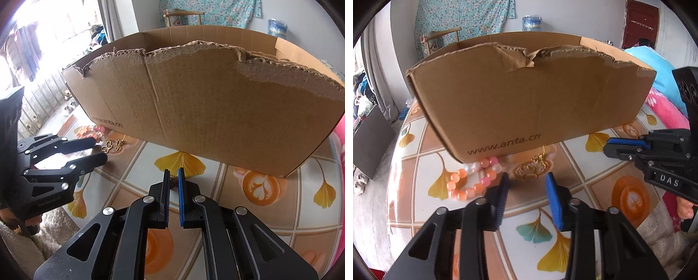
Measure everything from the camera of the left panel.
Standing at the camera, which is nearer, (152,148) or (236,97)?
(236,97)

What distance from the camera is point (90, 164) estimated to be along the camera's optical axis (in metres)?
0.126

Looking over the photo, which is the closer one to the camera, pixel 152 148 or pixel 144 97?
pixel 144 97

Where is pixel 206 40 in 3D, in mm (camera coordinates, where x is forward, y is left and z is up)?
(203, -60, 199)

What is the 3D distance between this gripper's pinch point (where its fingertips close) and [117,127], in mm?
101

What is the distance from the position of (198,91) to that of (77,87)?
0.152 metres

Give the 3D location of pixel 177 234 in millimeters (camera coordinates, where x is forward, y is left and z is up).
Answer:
(93, -1, -82)

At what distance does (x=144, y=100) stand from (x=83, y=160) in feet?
0.316

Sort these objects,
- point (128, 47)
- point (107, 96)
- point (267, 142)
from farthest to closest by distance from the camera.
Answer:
point (128, 47), point (107, 96), point (267, 142)

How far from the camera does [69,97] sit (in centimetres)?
143.2

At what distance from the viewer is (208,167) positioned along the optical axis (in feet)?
0.424

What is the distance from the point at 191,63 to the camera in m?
0.061

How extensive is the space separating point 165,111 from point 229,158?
7.3 cm

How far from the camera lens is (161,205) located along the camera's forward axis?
78 millimetres

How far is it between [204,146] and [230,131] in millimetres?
34

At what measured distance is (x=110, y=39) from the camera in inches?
41.93

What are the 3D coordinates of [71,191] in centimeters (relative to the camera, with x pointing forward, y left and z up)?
(9.5, 10.7, -5.3)

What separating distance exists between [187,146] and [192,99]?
60mm

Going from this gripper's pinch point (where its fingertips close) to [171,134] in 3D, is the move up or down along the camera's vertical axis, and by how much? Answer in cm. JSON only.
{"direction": "up", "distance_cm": 4.2}

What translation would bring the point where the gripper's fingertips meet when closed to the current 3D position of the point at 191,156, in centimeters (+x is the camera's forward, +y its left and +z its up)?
(1.1, -1.5, 1.9)

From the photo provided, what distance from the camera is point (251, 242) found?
41 mm

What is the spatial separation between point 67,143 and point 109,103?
8.7 centimetres

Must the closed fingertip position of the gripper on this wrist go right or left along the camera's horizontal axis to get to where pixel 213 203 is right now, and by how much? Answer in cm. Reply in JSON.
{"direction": "right", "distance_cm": 2.2}

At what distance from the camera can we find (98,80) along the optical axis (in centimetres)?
9.9

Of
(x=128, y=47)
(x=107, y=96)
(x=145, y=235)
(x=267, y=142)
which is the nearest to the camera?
(x=145, y=235)

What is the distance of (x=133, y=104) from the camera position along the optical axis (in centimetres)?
11.0

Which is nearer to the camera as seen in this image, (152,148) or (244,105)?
(244,105)
